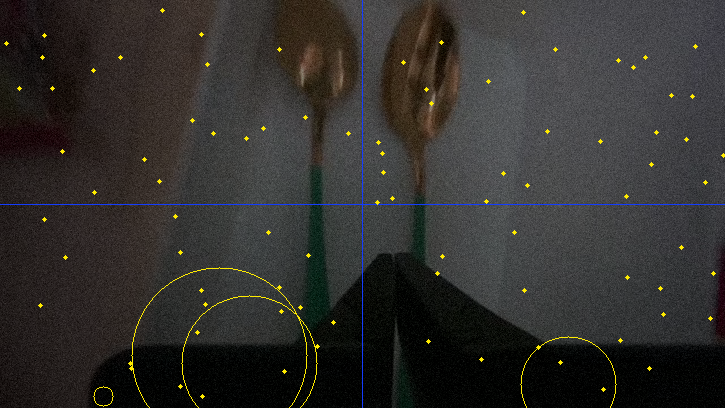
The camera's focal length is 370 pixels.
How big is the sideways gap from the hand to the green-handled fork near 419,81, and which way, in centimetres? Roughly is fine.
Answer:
right: 1 cm
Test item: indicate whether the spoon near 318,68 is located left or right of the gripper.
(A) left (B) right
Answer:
A
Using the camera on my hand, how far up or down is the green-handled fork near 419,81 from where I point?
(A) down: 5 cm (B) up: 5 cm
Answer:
B
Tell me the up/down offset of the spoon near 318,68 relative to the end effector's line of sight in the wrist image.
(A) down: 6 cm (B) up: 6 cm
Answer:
B
